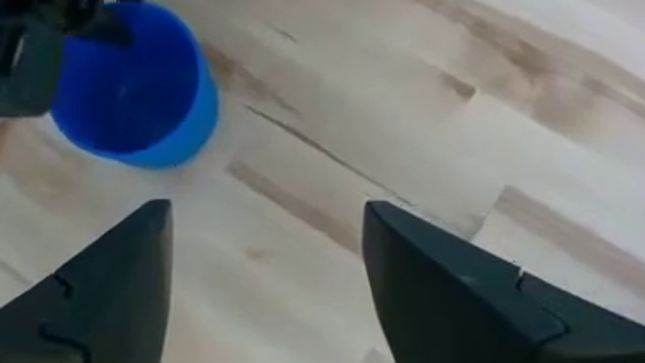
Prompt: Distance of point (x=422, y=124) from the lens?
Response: 38.3 centimetres

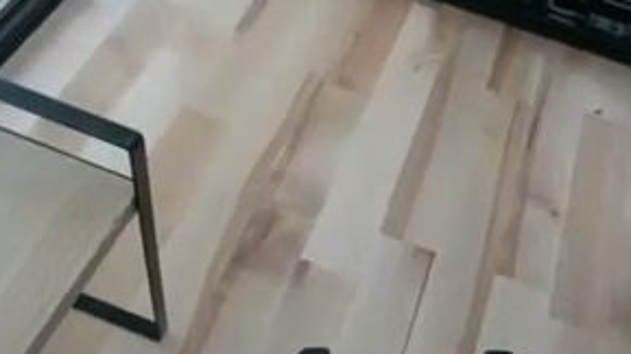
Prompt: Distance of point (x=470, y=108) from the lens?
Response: 60.3 centimetres

